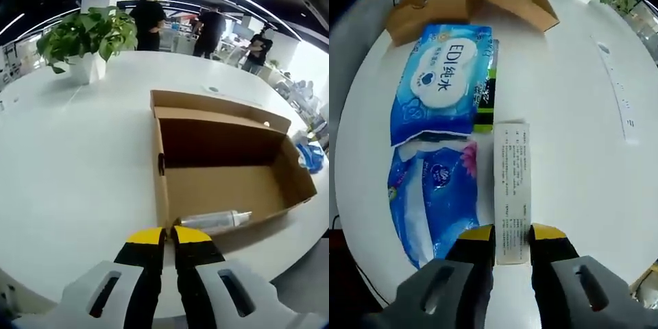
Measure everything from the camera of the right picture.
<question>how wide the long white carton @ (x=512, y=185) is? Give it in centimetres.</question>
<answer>Approximately 3cm.</answer>
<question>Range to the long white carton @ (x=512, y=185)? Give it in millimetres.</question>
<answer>Approximately 108mm.</answer>
